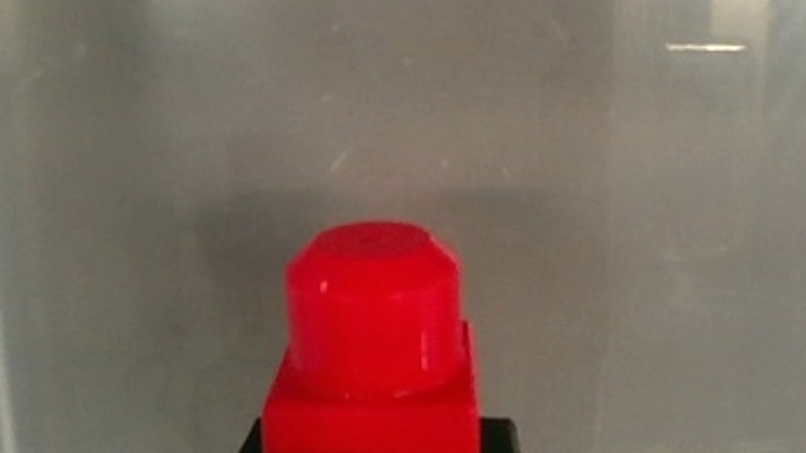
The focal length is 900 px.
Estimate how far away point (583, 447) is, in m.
0.187
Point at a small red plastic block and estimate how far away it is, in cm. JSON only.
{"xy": [371, 428], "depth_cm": 12.6}
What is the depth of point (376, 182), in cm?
17.3
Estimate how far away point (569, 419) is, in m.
0.185
